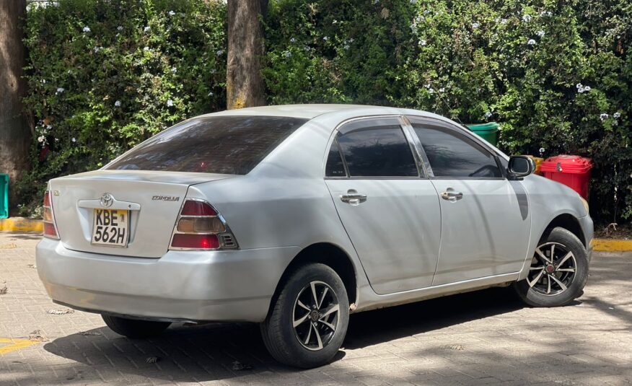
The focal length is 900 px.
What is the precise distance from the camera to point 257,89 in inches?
507

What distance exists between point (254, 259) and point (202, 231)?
1.15 ft

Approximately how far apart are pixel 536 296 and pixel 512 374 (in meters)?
2.14

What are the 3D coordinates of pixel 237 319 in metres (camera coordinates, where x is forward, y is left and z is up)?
(5.34, 0.47, -0.75)

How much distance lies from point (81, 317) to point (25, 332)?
661mm

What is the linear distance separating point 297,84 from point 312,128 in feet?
23.6

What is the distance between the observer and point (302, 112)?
6.41m

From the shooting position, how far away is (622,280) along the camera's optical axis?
364 inches

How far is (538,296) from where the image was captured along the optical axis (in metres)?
7.65

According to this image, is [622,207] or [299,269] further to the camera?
[622,207]

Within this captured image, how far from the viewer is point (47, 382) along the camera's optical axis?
545 centimetres

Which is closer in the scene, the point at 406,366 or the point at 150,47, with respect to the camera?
the point at 406,366

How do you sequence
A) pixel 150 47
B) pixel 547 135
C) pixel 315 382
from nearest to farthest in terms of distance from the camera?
pixel 315 382
pixel 547 135
pixel 150 47

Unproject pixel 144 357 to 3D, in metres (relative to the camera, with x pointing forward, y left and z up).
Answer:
(6.08, 1.15, -1.11)

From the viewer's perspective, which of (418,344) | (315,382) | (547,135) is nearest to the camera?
(315,382)

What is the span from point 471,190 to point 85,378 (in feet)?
10.3

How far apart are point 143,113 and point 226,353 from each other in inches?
335

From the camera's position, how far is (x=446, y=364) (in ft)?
19.2

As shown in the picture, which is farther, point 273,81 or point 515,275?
point 273,81

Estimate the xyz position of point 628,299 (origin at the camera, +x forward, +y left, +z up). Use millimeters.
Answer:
(8258, -2853, -970)

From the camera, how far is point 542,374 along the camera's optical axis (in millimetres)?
5629

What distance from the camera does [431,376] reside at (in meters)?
5.54

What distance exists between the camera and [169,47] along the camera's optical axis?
46.3 feet
